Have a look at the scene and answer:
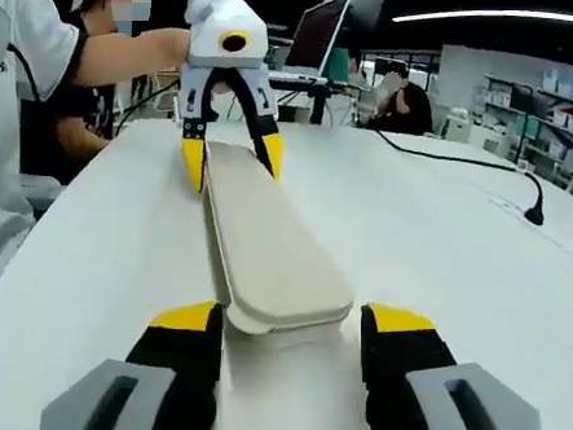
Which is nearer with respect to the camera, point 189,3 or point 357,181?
point 189,3

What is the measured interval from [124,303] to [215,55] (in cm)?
21.7

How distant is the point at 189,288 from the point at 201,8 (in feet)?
0.764

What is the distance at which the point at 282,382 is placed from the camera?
106mm

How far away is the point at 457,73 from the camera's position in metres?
4.204

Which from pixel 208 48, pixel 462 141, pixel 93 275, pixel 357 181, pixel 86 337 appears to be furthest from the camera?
pixel 462 141

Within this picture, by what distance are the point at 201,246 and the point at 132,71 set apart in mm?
287

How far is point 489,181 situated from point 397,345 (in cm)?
53.7

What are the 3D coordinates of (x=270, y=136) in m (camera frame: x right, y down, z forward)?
(-0.016, -0.077, 0.260)

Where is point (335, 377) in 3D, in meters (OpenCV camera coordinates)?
(0.022, 0.077, 0.110)

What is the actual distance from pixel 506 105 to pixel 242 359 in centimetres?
554.2

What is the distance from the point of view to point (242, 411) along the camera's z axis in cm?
9.0

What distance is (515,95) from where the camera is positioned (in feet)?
7.759

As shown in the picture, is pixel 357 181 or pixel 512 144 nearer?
pixel 357 181

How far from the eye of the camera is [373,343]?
0.082 meters

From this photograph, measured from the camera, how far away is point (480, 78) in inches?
149.65

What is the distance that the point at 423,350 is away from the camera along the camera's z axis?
7.1 cm

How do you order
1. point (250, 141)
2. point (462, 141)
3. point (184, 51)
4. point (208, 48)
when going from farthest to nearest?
1. point (462, 141)
2. point (250, 141)
3. point (184, 51)
4. point (208, 48)

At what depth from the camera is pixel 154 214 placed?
21.2cm

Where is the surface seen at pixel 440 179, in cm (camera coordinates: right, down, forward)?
(25.8, -5.4, 40.3)

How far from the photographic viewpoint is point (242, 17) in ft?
0.629

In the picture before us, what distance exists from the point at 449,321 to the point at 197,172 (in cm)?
23.0

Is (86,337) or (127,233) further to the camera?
(127,233)
